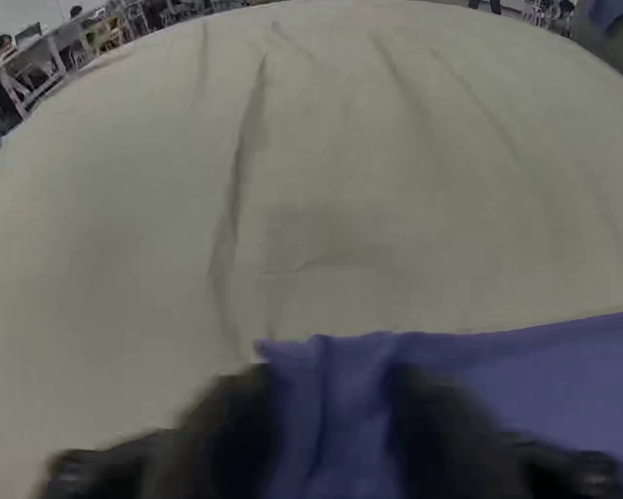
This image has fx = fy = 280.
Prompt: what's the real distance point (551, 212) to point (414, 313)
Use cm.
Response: Best guess: 13.3 cm.

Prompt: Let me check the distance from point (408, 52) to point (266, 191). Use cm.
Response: They're about 30.3 cm apart.

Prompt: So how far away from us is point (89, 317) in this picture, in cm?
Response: The camera is 13.7 cm from point (89, 317).

